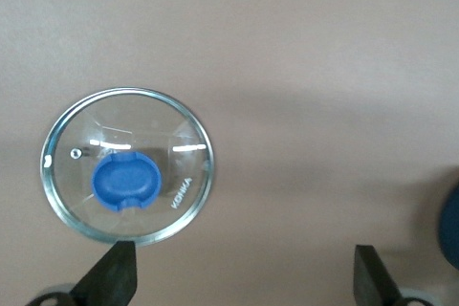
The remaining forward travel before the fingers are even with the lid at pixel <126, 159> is 18.6 centimetres.
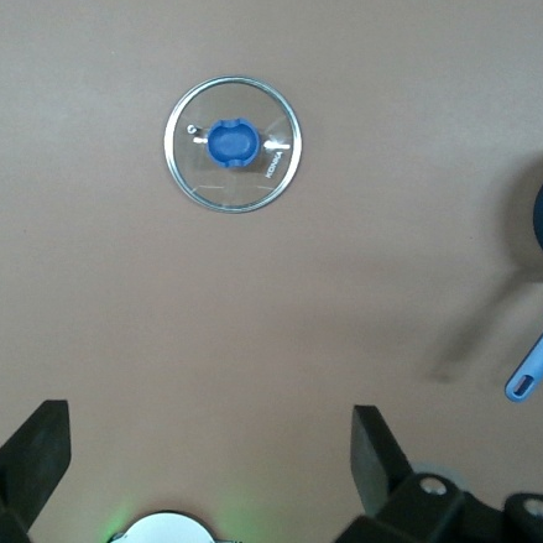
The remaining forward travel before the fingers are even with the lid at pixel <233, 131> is 41.8 centimetres.
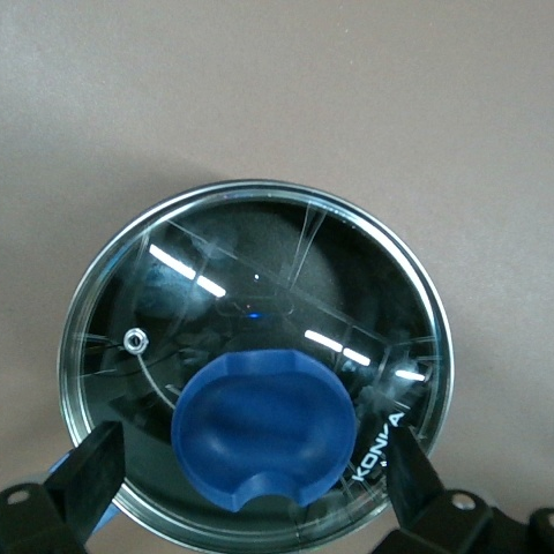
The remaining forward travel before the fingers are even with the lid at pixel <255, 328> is 6.2 centimetres.
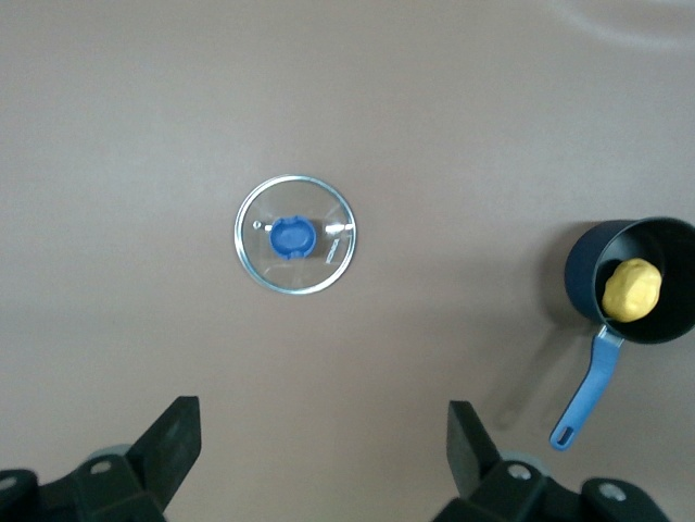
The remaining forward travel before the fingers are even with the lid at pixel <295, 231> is 40.2 centimetres.
